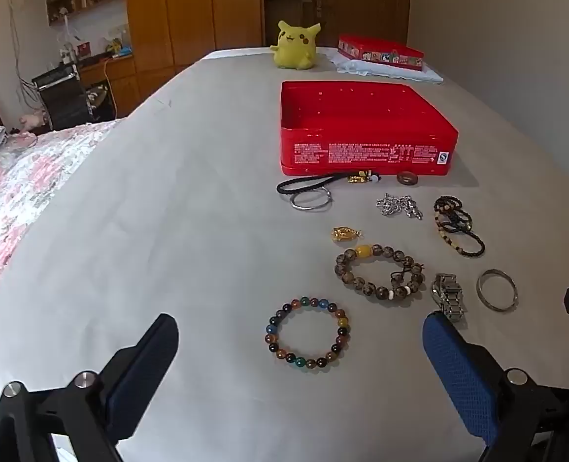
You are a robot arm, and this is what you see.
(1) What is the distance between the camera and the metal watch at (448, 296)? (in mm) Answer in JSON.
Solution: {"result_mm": 229}
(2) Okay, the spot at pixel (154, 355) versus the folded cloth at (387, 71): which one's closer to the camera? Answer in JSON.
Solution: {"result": "spot at pixel (154, 355)"}
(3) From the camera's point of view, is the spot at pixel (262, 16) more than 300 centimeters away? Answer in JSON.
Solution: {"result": false}
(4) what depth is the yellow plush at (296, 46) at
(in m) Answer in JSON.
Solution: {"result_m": 0.764}
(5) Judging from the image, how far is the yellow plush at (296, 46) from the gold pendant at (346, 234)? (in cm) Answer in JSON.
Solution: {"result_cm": 71.5}
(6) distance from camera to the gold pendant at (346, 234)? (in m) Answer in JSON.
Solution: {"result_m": 0.302}
